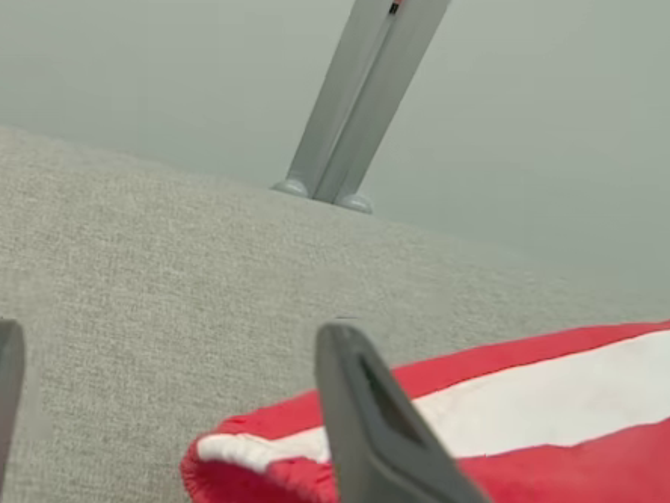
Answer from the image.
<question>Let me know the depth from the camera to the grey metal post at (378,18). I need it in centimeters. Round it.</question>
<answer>68 centimeters.</answer>
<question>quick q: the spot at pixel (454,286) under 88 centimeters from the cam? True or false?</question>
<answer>True.</answer>
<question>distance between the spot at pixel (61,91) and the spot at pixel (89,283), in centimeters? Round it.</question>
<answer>44 centimeters.</answer>
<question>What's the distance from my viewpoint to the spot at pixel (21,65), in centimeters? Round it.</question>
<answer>64 centimeters.</answer>
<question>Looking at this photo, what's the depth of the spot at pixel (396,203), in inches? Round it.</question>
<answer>31 inches.</answer>
